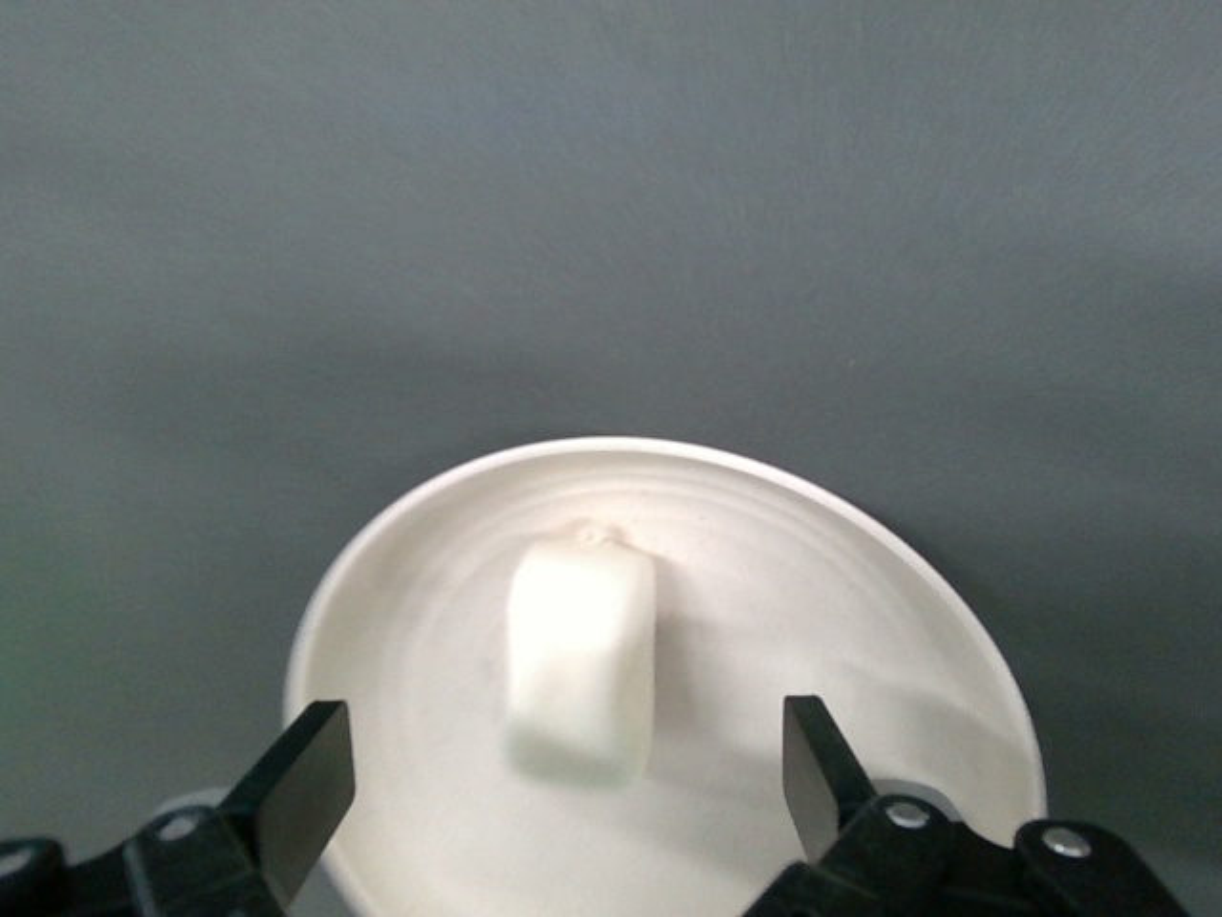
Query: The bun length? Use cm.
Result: ~6.5 cm
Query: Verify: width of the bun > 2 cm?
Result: yep
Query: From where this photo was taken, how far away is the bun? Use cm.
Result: ~18.7 cm
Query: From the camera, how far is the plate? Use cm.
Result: ~18.5 cm
